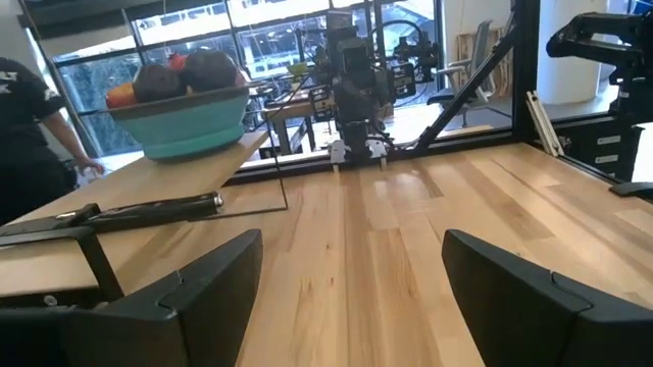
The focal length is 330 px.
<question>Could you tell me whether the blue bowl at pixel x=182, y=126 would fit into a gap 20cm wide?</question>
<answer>yes</answer>
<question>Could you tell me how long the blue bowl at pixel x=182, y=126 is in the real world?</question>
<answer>At full length, the blue bowl at pixel x=182, y=126 measures close to 14.2cm.</answer>
